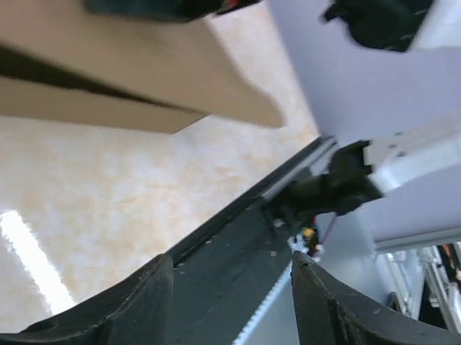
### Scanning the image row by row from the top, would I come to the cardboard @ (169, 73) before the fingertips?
yes

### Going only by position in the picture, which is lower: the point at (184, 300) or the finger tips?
the point at (184, 300)

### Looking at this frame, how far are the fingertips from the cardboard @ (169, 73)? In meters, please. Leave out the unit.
0.152

